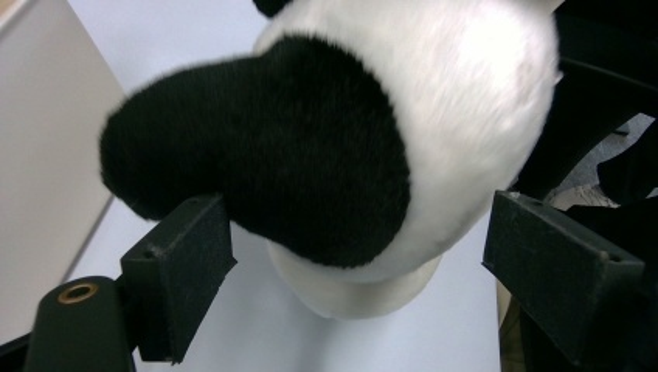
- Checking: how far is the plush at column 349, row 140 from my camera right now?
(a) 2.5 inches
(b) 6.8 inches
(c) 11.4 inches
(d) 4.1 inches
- d
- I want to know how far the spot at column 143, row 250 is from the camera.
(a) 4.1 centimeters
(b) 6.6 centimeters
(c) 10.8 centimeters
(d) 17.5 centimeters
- b
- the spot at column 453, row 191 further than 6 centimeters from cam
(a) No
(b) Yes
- b
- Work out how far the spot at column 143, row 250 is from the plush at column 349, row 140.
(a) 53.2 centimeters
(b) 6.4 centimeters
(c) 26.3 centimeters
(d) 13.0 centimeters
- b
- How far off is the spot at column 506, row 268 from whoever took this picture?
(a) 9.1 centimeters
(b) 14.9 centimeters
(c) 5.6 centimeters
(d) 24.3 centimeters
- a
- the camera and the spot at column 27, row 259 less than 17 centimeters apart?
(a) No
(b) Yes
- a
